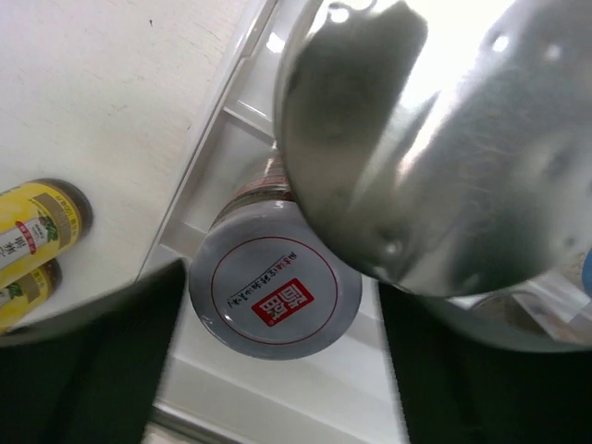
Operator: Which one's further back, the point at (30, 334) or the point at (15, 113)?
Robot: the point at (15, 113)
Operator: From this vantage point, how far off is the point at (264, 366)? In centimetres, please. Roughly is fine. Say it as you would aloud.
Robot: twenty-six centimetres
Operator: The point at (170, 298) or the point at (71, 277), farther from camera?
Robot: the point at (71, 277)
